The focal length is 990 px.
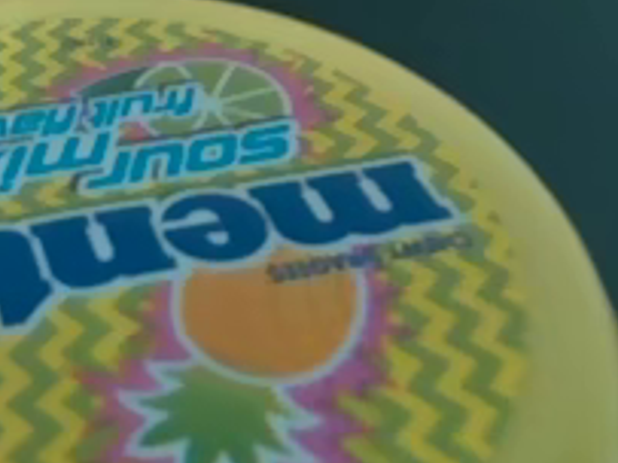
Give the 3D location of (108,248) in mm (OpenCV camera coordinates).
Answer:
(-14, 1, 67)

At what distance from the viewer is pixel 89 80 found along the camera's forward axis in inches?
3.15

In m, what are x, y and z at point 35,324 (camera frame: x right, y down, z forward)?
(-0.018, 0.006, 0.062)

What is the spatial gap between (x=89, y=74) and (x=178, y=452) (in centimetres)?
3.6

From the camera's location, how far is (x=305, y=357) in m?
0.06

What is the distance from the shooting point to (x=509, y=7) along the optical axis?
0.27 m

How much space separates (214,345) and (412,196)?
2.0 centimetres

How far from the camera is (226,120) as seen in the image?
3.09 inches

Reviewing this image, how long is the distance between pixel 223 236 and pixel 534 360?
2.1cm

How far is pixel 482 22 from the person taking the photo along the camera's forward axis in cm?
26.8

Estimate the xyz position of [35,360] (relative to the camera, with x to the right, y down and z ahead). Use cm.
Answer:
(-1.7, 0.8, 6.0)

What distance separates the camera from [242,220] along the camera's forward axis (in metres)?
0.07

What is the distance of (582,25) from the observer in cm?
28.5

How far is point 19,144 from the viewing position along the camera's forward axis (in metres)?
0.07

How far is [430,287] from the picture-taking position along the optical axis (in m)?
0.07
